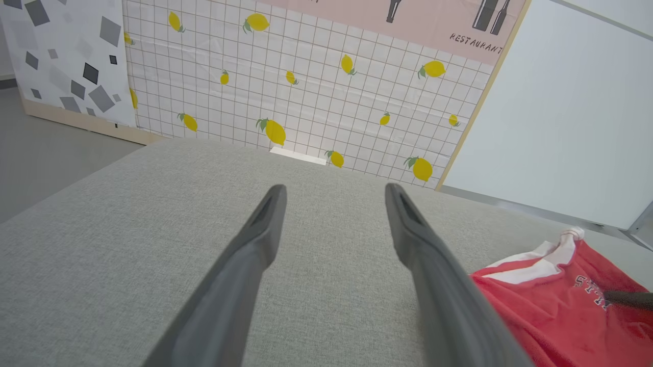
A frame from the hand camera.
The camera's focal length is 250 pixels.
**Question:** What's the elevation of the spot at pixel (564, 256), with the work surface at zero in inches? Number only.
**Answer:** 1.0

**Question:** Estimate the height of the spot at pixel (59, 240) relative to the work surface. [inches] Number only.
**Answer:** 0.0

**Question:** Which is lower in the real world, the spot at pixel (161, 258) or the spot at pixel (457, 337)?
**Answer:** spot at pixel (161, 258)

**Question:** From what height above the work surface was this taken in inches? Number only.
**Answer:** 8.0

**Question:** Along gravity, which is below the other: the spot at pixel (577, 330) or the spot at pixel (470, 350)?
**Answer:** spot at pixel (577, 330)

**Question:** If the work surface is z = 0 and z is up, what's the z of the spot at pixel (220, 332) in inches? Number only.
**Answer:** 5.5

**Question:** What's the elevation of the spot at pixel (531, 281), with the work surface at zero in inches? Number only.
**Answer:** 0.8

